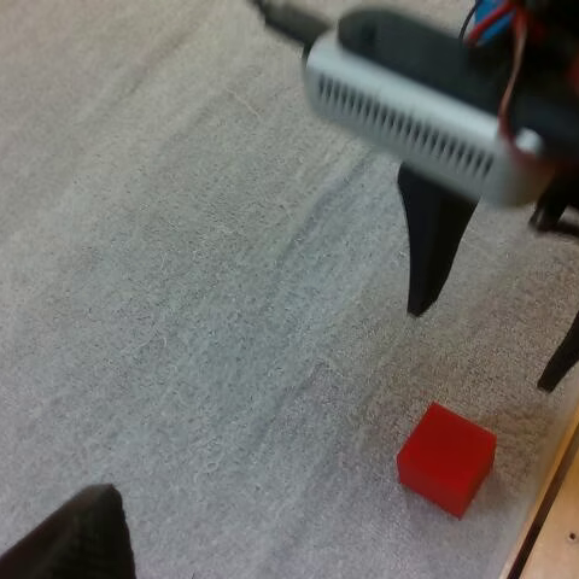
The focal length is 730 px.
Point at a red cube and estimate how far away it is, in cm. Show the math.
Position in the image: (446, 455)
Edges: (423, 495), (469, 421)
Span in pixels = √((469 - 423)² + (495 - 421)²) = 87 px
True span ≈ 4.8 cm
Distance = focal length · true span / span in pixels = 730 · 4.8 / 87 = 40.3 cm
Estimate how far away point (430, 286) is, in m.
0.313
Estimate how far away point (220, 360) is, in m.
0.479
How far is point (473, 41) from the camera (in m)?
0.209
